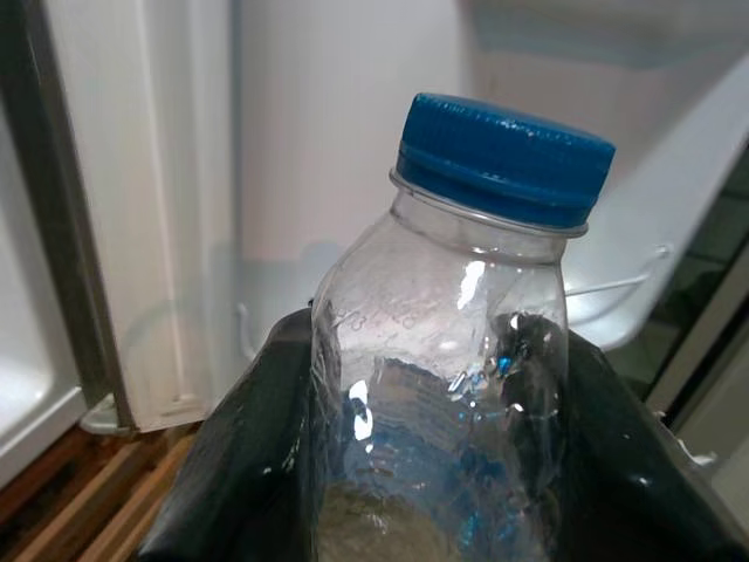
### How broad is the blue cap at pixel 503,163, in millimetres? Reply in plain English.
The blue cap at pixel 503,163 measures 13 millimetres across.

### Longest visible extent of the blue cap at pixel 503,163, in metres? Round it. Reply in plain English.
At full length, the blue cap at pixel 503,163 measures close to 0.03 metres.

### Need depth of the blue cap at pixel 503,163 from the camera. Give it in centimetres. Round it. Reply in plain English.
From the lens, the blue cap at pixel 503,163 is about 6 centimetres away.

